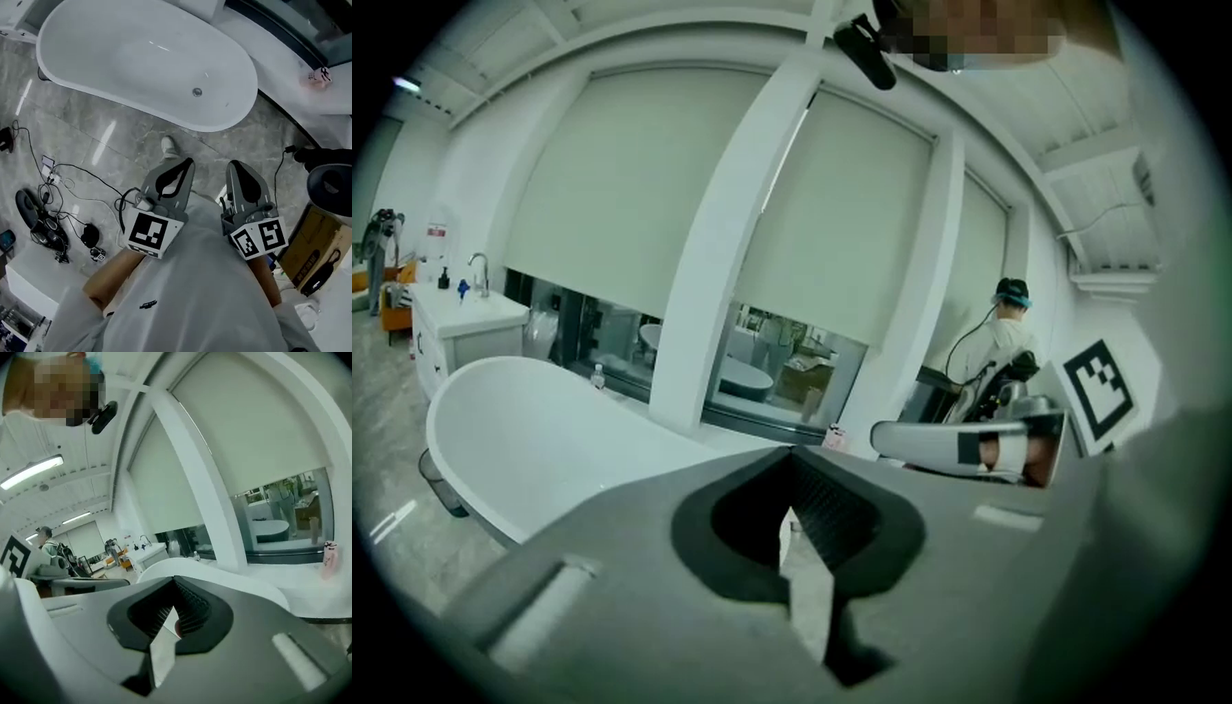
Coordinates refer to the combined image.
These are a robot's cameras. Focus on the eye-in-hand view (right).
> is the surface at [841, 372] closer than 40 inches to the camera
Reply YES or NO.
NO
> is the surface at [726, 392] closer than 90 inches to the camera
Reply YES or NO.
YES
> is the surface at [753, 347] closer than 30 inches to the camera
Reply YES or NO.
NO
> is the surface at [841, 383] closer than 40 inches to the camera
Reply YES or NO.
NO
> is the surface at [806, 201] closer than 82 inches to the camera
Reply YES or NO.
YES
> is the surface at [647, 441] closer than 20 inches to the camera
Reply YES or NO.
NO
